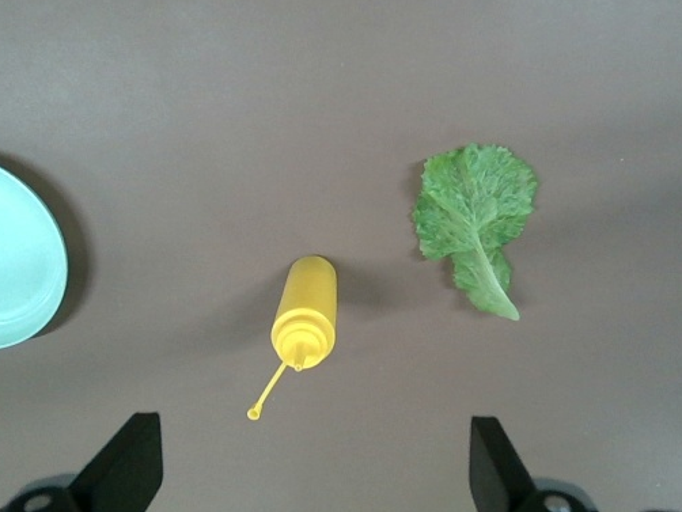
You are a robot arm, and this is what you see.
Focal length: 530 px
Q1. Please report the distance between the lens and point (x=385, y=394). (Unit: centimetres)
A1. 57 cm

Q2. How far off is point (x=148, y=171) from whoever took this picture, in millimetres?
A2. 498 mm

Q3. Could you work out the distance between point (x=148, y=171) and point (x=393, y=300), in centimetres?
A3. 27 cm

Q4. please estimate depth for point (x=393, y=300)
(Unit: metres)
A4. 0.54 m

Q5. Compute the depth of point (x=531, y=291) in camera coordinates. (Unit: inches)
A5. 21 in

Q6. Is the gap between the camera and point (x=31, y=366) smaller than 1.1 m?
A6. yes

